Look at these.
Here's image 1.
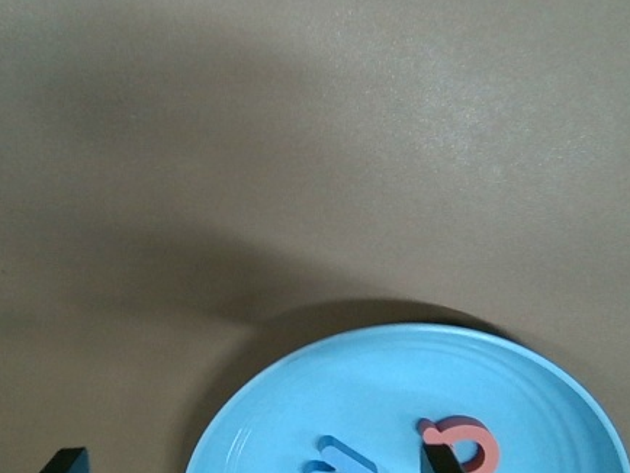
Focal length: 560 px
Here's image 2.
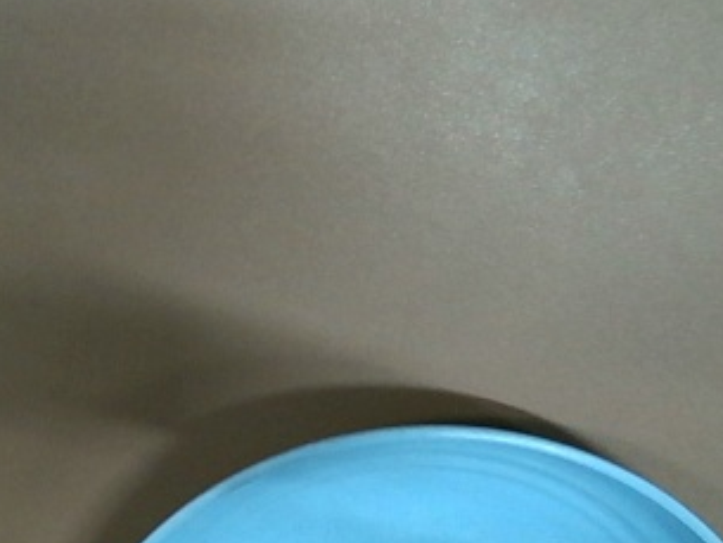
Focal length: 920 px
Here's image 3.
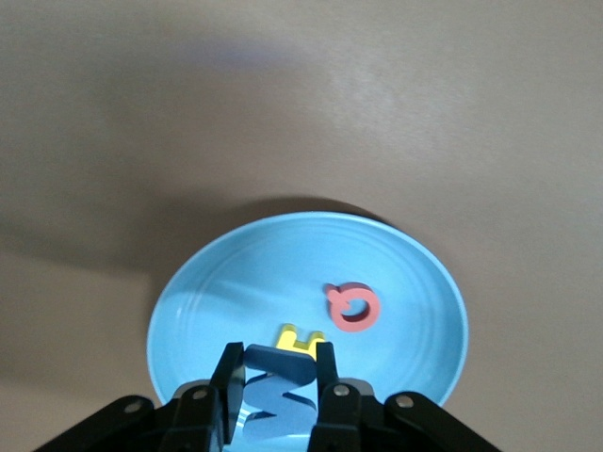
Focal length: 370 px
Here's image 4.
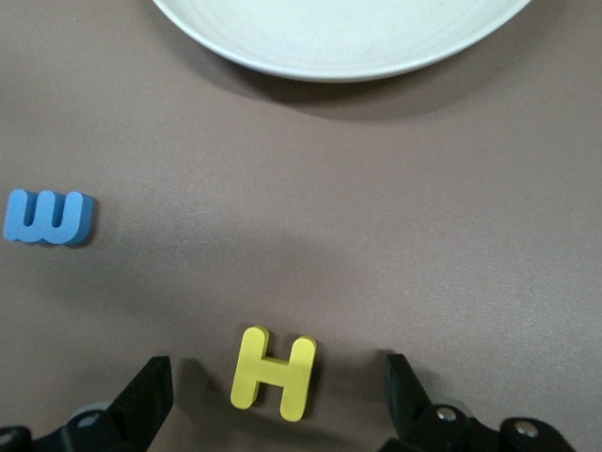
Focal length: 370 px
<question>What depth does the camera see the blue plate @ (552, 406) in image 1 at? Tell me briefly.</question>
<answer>It's about 246 millimetres away.</answer>
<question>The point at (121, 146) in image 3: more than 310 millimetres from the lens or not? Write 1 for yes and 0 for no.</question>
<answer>0</answer>
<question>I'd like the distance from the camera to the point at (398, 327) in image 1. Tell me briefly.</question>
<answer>It's 218 millimetres away.</answer>
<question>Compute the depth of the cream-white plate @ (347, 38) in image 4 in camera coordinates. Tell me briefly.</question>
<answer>About 167 millimetres.</answer>
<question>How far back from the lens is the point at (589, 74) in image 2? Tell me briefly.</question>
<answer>About 231 millimetres.</answer>
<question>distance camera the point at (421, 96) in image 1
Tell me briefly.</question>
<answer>I'd estimate 223 millimetres.</answer>
